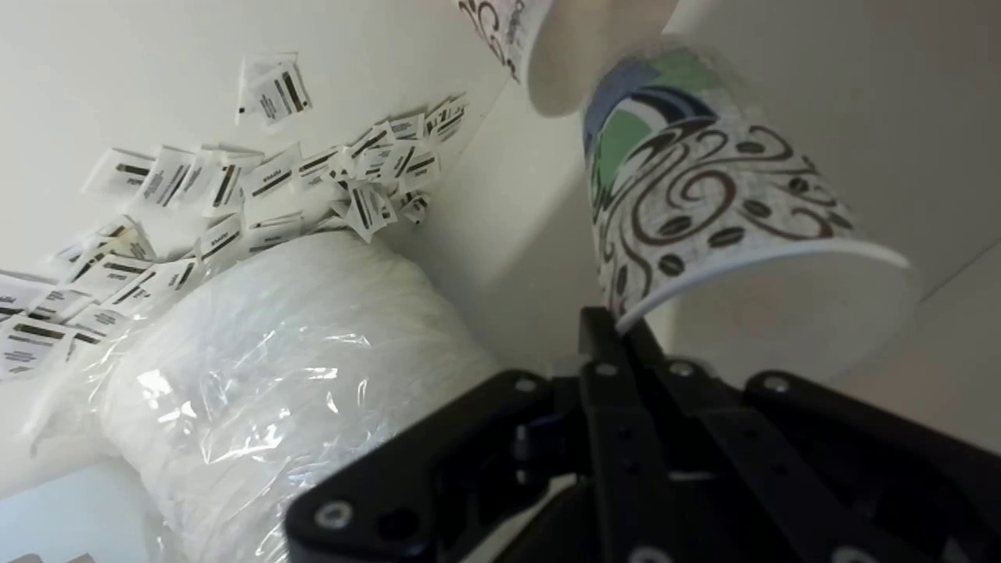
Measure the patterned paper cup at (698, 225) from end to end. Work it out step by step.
Real size ≈ 12.5 cm
Opposite edges: (588, 106), (835, 374)
Size in pixels = √((835 - 588)² + (374 - 106)²) = 364 px
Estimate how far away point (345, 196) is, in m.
0.387
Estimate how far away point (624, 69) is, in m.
0.209
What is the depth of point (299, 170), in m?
0.337
